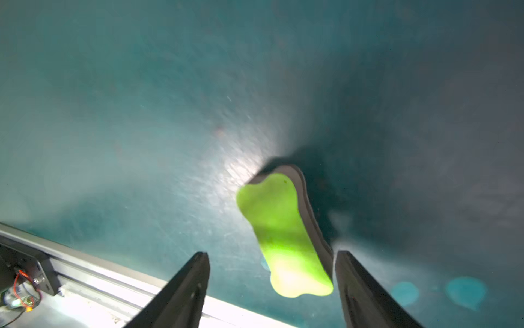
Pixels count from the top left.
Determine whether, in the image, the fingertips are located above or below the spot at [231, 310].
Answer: Above.
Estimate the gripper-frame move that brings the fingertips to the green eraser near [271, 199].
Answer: Left: 0.1 centimeters, up: 2.9 centimeters, forward: 1.5 centimeters.
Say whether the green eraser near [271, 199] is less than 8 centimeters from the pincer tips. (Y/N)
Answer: Y.
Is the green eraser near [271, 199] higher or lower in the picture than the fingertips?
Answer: Higher.
